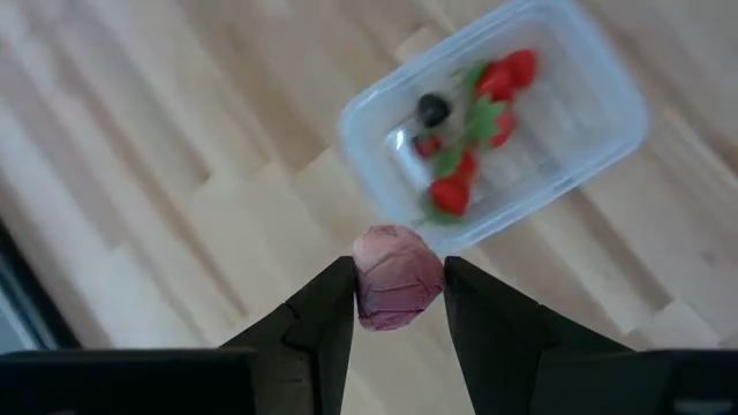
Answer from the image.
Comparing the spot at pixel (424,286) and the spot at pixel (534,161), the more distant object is the spot at pixel (534,161).
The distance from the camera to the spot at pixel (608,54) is two hundred eighty millimetres.
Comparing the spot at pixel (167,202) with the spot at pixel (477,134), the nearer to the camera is the spot at pixel (477,134).
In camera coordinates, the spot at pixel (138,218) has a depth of three hundred twenty-four millimetres.
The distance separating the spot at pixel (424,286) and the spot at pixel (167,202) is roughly two hundred ninety millimetres.
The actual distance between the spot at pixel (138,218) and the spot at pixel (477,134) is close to two hundred ninety-one millimetres.
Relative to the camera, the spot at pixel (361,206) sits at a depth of three hundred millimetres.
